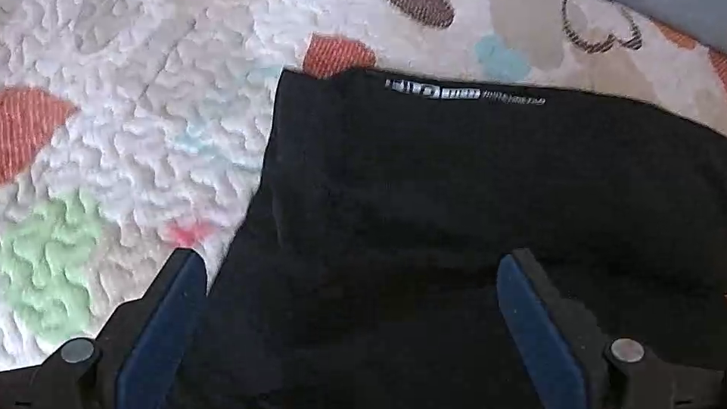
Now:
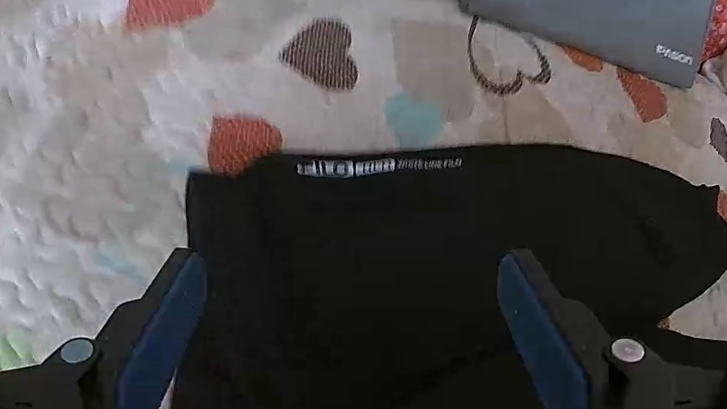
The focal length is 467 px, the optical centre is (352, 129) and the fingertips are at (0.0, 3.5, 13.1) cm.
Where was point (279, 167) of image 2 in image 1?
[368, 80]
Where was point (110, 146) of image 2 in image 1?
[213, 48]
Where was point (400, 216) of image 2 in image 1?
[478, 136]
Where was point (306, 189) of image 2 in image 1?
[390, 102]
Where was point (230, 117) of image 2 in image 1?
[329, 37]
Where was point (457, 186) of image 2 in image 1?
[536, 122]
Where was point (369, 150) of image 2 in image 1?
[457, 78]
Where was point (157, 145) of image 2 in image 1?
[257, 52]
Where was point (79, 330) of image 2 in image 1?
[150, 194]
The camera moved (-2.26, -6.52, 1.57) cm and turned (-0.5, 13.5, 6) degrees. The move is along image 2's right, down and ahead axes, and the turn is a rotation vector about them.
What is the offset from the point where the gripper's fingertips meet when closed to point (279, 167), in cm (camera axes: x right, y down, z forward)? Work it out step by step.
In image 1: (368, 80)
Lens distortion: small
Without the rotation = (368, 80) rotated by (0.5, -13.5, -6) degrees = (251, 79)
Disparity in y = 79 − 167 = -88 px
Pixels from centre = 79 − 129 = -50 px
Depth = (focal length × move down − pixels from centre × move ahead) / disparity = (467 × (-6.52) − (-50) × 1.57) / (-88) = (-3044.84 − (-78.5)) / (-88) = -2966.34 / (-88) = 33.7 cm
Right of the camera = (x − centre x) × depth / focal length = (279 − 352) × 33.7 / 467 = -5.3 cm
Down from the camera = (y − centre y) × depth / focal length = (167 − 129) × 33.7 / 467 = 2.7 cm
Offset = (right, down, depth) − fingertips = (-5.3, 2.7, 33.7) − (0.0, 3.5, 13.1) = (-5.3, -0.8, 20.6) cm
Would closing now pinch that exact spot? no
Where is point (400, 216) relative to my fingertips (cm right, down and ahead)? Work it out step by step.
In image 1: (478, 136)
Lens distortion: small
Without the rotation = (478, 136) rotated by (0.5, -13.5, -6) degrees = (365, 125)
Disparity in y = 125 − 216 = -91 px
Pixels from centre = 125 − 129 = -4 px
Depth = (focal length × move down − pixels from centre × move ahead) / disparity = (467 × (-6.52) − (-4) × 1.57) / (-91) = (-3044.84 − (-6.28)) / (-91) = -3038.56 / (-91) = 33.4 cm
Right of the camera ≈ 3.5 cm
Down from the camera ≈ 6.4 cm
Offset = (right, down, depth) − fingertips = (3.5, 6.4, 33.4) − (0.0, 3.5, 13.1) = (3.5, 2.9, 20.3) cm
Would closing now pinch that exact spot? no
